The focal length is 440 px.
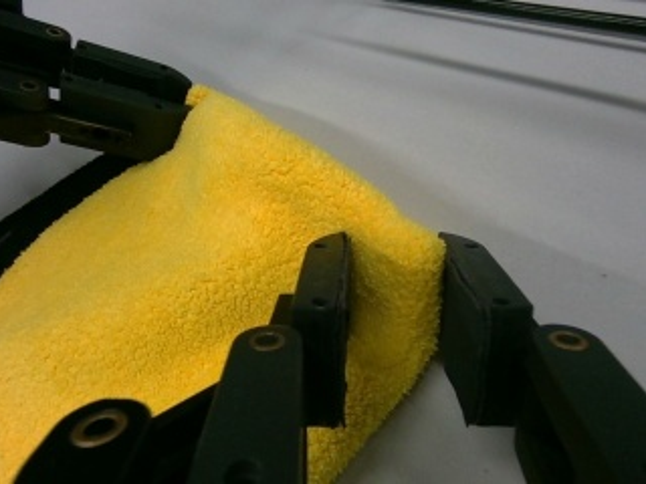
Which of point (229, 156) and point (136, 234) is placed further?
point (136, 234)

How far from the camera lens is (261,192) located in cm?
10.5

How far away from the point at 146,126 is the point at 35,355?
8.2 cm

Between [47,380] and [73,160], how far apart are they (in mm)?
137

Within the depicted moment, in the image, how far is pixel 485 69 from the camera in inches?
5.44

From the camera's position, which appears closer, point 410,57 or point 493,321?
point 493,321

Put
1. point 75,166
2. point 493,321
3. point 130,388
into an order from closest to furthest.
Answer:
1. point 493,321
2. point 130,388
3. point 75,166

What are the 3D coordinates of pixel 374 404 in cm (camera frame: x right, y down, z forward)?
(1.1, 3.3, 8.8)

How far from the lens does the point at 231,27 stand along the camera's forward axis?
21.0cm

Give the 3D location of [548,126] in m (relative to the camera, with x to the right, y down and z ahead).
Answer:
(0.064, -0.033, 0.121)

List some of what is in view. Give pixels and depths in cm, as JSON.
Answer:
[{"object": "towel", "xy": [178, 303], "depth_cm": 10.3}]

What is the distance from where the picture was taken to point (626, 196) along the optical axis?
103 mm

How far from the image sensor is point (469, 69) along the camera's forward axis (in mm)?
141

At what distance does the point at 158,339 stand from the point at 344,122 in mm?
94

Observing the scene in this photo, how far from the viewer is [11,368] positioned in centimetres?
11.6

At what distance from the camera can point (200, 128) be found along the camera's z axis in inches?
5.49

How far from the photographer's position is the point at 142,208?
0.148 metres

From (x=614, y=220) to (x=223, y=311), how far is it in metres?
0.096
